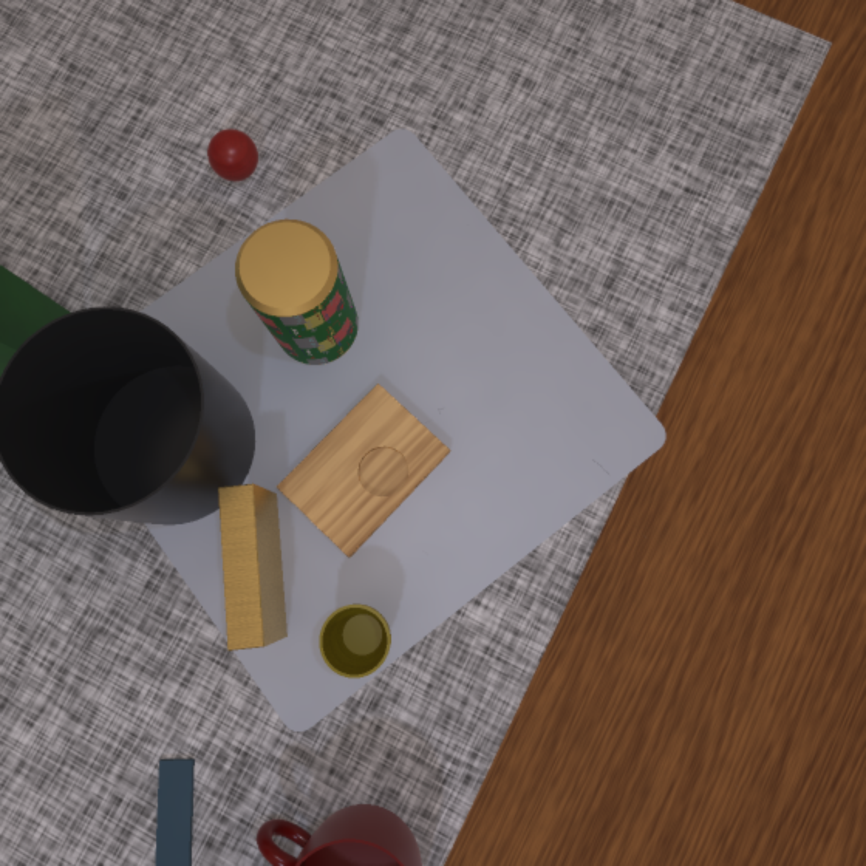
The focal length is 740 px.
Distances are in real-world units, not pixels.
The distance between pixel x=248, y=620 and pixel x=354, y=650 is 9.6 centimetres.
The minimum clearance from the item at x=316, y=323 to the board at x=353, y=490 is 3.7 centimetres.
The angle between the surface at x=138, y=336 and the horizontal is 90°.
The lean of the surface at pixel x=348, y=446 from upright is 90°.
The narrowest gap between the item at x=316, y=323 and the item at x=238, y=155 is 10.1 centimetres.
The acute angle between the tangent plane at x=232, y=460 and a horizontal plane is 89°.
